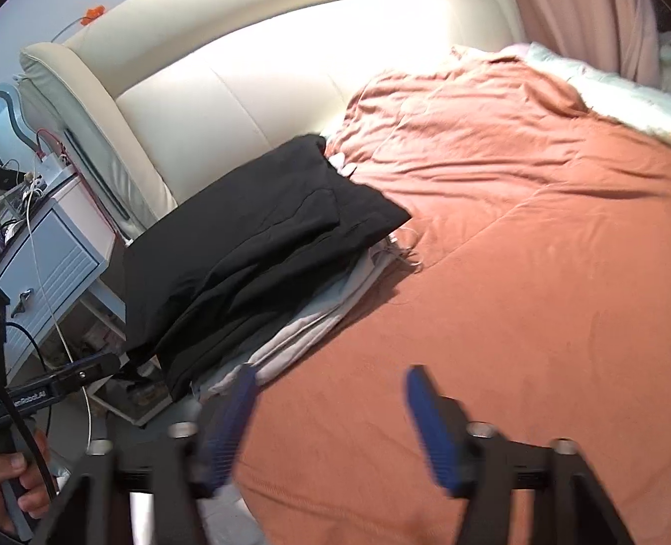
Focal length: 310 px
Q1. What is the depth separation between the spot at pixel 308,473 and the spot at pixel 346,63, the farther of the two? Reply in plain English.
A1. The front-to-back separation from the spot at pixel 308,473 back to the spot at pixel 346,63 is 54.2 centimeters.

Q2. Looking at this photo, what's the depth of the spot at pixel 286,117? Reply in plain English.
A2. The spot at pixel 286,117 has a depth from the camera of 77.0 centimeters.

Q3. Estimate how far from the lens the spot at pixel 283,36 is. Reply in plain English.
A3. The estimated depth of the spot at pixel 283,36 from the camera is 69.6 centimeters.

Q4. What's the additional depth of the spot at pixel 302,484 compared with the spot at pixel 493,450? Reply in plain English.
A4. From the viewpoint, the spot at pixel 302,484 is farther than the spot at pixel 493,450 by approximately 19.6 centimeters.

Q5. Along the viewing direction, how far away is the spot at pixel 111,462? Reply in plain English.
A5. The spot at pixel 111,462 lies at roughly 5.6 centimeters from the camera.

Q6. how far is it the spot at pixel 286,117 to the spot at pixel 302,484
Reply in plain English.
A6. A straight line from the spot at pixel 286,117 to the spot at pixel 302,484 would be 81.8 centimeters long.

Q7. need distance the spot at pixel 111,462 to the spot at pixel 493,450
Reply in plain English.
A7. The estimated distance from the spot at pixel 493,450 to the spot at pixel 111,462 is 10.3 centimeters.

